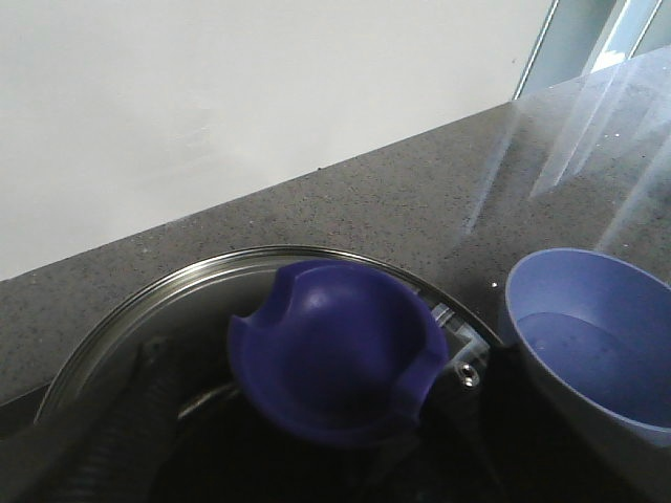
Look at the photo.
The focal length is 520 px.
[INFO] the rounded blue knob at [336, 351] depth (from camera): 0.145 meters.
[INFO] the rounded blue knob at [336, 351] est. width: 0.053 meters.
